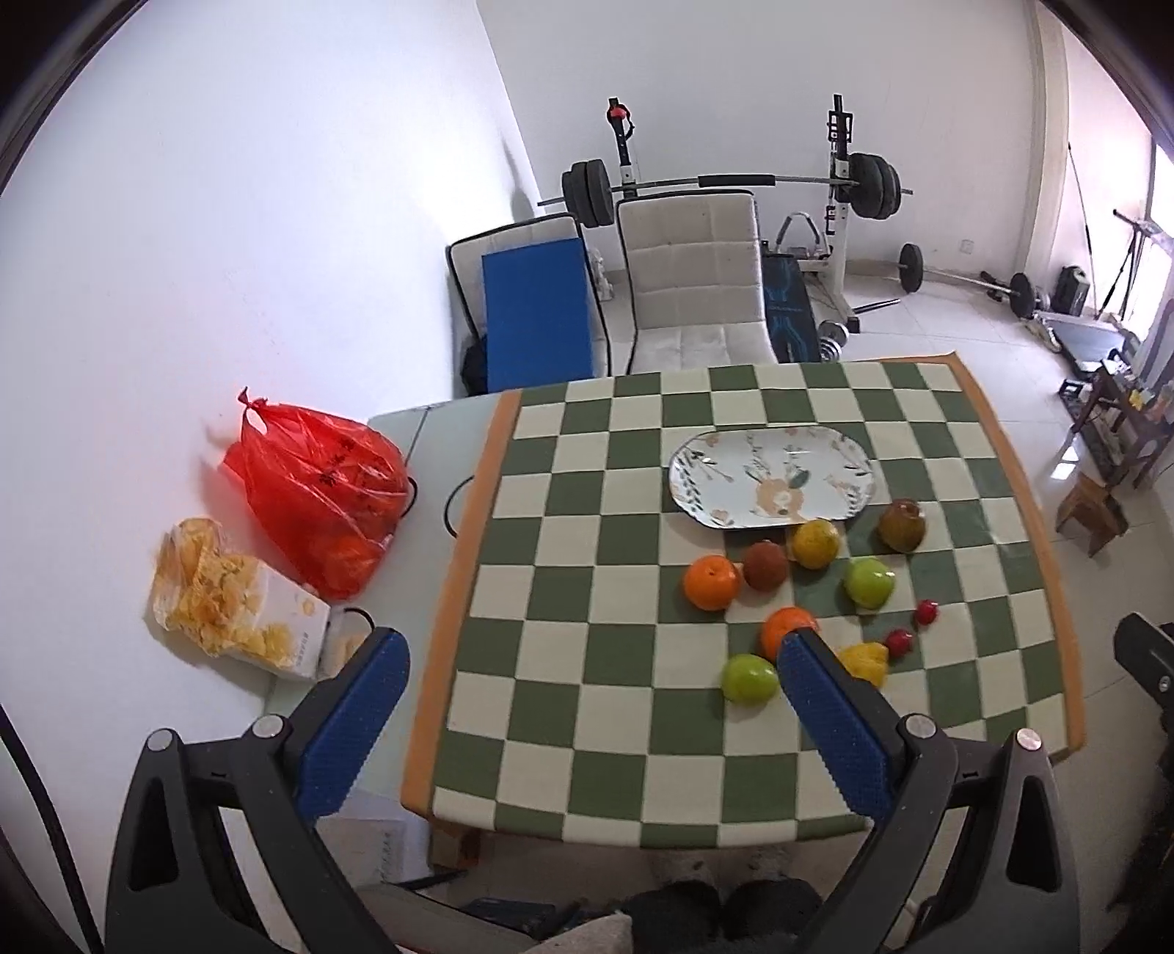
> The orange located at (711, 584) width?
5.9 centimetres.
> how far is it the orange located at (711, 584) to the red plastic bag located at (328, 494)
50.8 centimetres.
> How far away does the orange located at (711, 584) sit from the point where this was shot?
45.9 centimetres.
